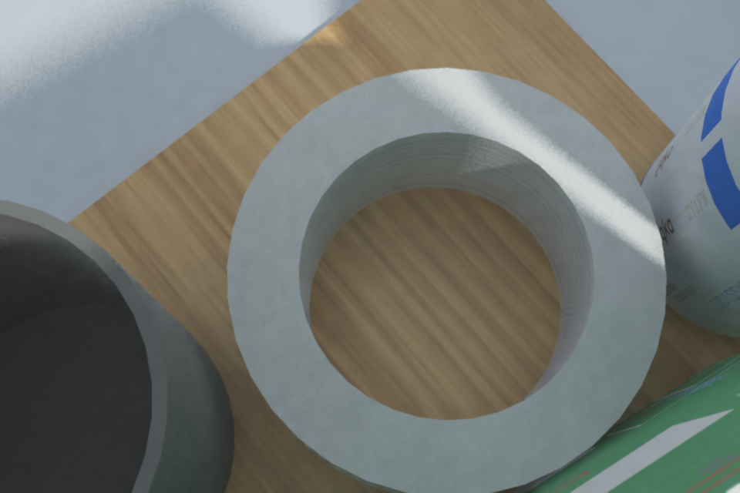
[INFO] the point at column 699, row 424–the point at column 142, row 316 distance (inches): 4
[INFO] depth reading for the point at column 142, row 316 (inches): 8
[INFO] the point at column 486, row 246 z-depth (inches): 12
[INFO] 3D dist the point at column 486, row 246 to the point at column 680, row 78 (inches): 3
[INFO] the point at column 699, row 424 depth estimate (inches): 7
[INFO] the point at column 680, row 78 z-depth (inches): 13
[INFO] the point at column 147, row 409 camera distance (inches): 12
